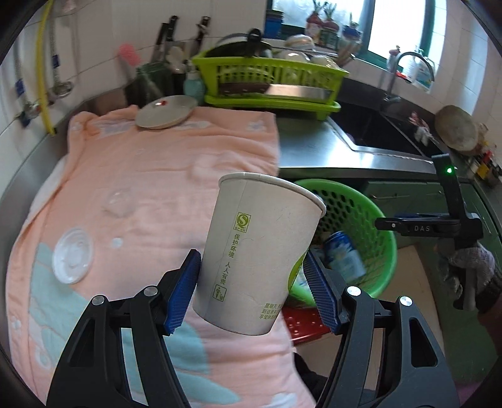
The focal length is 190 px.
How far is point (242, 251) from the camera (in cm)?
9.1
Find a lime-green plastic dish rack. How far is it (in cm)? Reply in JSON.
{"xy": [216, 70], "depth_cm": 38.4}
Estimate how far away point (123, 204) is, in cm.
27.7
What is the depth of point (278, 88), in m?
0.427
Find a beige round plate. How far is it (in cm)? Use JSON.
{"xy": [164, 112], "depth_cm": 47.9}
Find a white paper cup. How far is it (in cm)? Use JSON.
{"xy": [265, 218], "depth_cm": 9.3}
